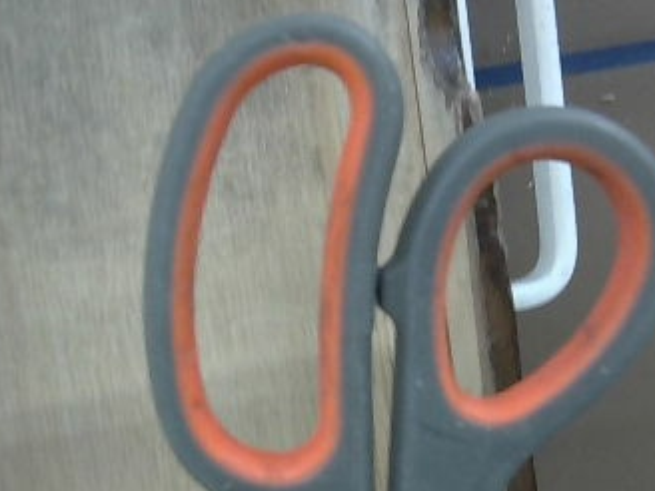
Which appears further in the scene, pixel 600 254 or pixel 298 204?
pixel 600 254

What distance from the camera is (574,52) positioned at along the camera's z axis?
0.43 meters

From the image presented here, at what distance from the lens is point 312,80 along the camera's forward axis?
310 millimetres

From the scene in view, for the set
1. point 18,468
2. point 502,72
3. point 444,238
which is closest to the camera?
point 444,238

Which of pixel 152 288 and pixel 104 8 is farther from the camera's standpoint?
pixel 104 8

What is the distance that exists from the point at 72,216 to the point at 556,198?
153 millimetres

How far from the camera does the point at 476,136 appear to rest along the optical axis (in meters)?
0.14

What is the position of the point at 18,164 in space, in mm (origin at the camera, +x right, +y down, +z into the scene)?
(-98, -26, 294)

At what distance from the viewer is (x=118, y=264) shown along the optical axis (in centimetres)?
30.0

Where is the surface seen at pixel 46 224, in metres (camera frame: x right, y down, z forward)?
(-0.090, -0.007, 0.296)

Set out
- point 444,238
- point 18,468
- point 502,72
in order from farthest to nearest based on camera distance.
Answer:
1. point 502,72
2. point 18,468
3. point 444,238

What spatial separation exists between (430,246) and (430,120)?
0.457ft

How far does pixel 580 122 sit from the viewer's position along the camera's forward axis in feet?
0.44

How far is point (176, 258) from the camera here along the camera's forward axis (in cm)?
14.6

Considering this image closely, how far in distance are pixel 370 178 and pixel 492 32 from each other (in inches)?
12.28

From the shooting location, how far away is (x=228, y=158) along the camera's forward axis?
1.002ft

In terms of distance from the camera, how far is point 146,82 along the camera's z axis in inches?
11.78

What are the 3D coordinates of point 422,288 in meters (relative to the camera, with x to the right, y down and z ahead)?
(0.014, 0.006, 0.135)

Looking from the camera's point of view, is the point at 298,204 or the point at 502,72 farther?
the point at 502,72

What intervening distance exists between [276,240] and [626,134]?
184 mm

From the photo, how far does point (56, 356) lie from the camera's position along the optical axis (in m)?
0.30

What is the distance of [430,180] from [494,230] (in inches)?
4.89

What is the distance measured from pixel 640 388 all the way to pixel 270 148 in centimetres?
23.7
